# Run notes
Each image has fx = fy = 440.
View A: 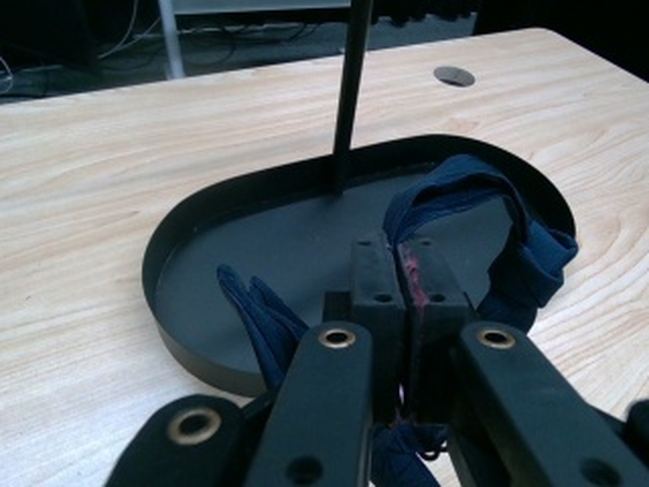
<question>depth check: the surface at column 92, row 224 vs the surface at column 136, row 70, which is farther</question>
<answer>I'd go with the surface at column 136, row 70.</answer>
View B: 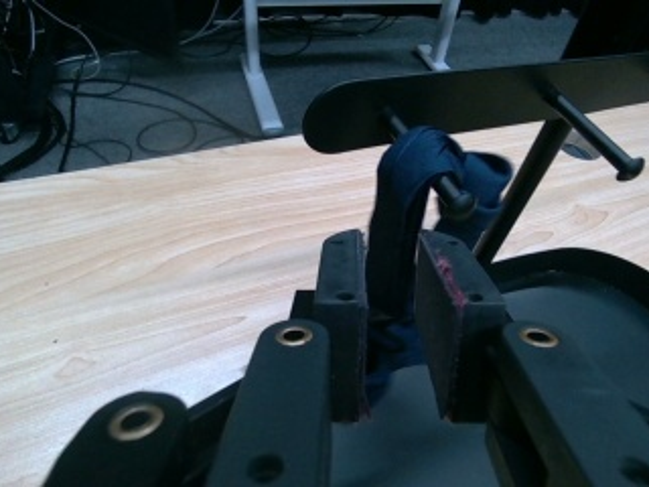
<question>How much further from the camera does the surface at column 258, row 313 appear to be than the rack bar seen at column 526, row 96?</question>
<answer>About 15.4 centimetres.</answer>
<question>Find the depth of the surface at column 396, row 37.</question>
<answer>It's 189.6 centimetres away.</answer>
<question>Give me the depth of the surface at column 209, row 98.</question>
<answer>Somewhere near 151.2 centimetres.</answer>
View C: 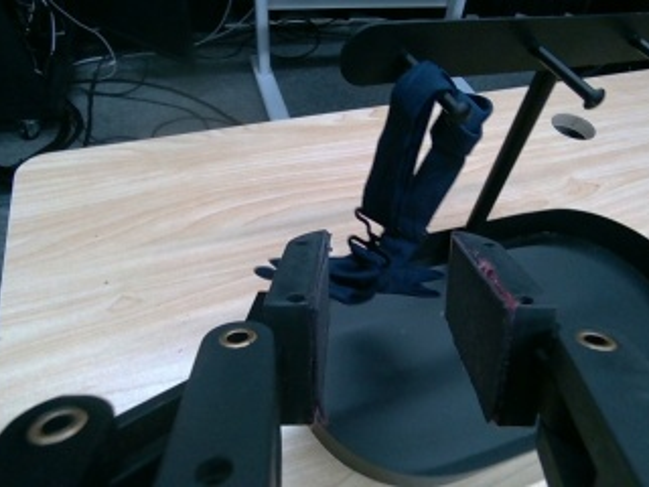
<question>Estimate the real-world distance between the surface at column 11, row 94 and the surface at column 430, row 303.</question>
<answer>Estimated: 143.6 centimetres.</answer>
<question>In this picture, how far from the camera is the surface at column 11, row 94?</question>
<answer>It's 127.9 centimetres away.</answer>
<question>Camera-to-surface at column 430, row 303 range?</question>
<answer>31.7 centimetres from the camera.</answer>
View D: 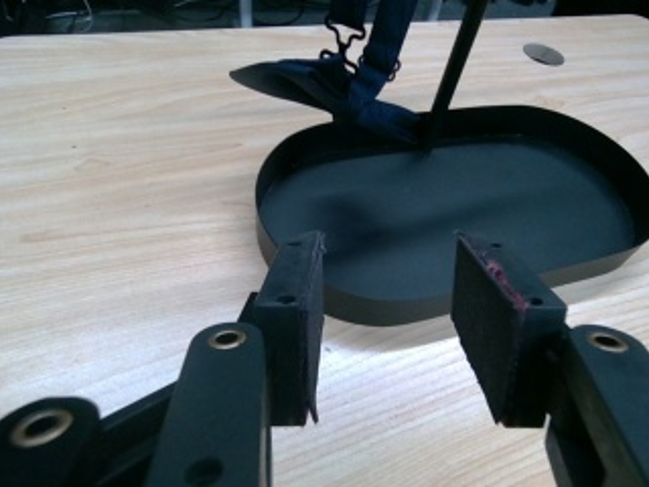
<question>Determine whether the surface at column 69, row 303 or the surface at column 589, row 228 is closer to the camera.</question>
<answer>The surface at column 69, row 303.</answer>
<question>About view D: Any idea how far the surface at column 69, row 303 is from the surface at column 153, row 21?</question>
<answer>They're about 171.3 centimetres apart.</answer>
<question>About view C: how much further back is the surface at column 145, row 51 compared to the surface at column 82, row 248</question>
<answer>I'd say 136.3 centimetres.</answer>
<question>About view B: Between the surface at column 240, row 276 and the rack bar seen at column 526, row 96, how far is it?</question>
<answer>Around 22.6 centimetres.</answer>
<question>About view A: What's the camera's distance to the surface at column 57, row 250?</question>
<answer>29.1 centimetres.</answer>
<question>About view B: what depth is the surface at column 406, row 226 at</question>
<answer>Depth: 10.3 centimetres.</answer>
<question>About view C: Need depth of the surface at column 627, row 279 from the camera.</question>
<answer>34.0 centimetres or so.</answer>
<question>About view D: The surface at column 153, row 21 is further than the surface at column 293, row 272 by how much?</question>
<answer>The surface at column 153, row 21 is 156.0 centimetres farther back.</answer>
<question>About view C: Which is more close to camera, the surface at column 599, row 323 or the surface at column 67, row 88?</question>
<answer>The surface at column 599, row 323 is closer.</answer>
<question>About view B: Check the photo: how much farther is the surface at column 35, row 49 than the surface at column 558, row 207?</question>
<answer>102.8 centimetres, approximately.</answer>
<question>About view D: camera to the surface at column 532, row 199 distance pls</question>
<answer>It's roughly 33.3 centimetres from the lens.</answer>
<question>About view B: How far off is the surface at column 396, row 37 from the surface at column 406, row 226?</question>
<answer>It's about 202.5 centimetres.</answer>
